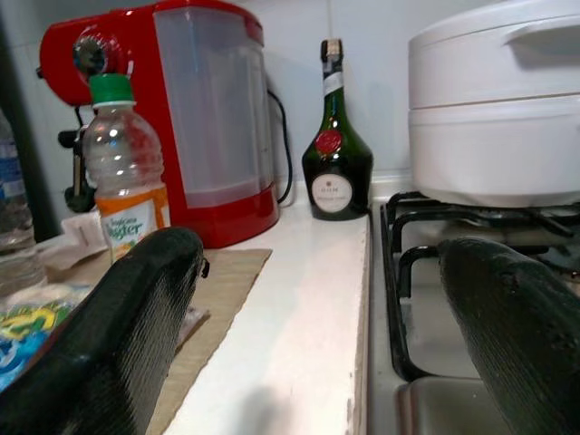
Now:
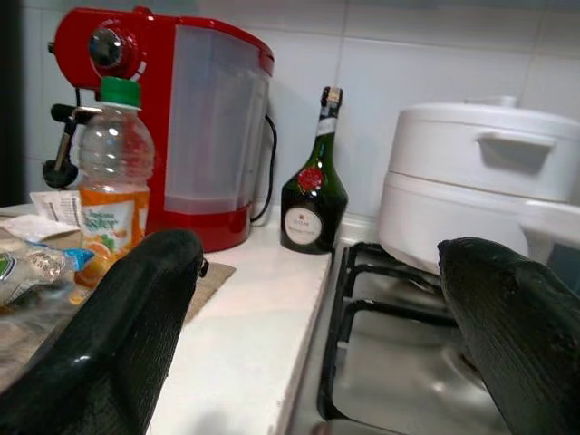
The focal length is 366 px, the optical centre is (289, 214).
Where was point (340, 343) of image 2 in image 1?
[402, 300]
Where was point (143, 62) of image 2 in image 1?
[130, 62]
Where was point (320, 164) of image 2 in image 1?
[335, 123]
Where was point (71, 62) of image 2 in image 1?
[61, 83]
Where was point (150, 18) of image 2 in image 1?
[128, 13]
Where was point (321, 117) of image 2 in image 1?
[325, 75]
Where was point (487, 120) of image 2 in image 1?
[513, 17]
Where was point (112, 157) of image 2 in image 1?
[119, 158]
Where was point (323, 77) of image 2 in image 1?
[317, 33]
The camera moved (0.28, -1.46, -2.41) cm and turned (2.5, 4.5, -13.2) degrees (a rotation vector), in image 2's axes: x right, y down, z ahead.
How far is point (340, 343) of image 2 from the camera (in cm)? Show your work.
In image 1: (402, 300)
Lens distortion: small
With the camera's turn undone = (402, 300) rotated by (-2.5, -4.5, 13.2) degrees = (349, 335)
Shift in x = 349 - 340 = 9 px, too small to triangulate
Estimated depth: about 27.2 cm
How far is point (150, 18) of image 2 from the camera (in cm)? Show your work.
In image 1: (128, 13)
Lens distortion: small
With the camera's turn undone = (128, 13) rotated by (-2.5, -4.5, 13.2) degrees = (147, -8)
Shift in y = -8 - 18 = -26 px
Pixels from centre = -8 - 214 = -222 px
Depth = (focal length * move down - pixels from centre * move ahead) / shift = (366 * (-1.46) - (-222) * (-2.41)) / (-26) = (-534.36 - 535.02) / (-26) = -1069.38 / (-26) = 41.1 cm
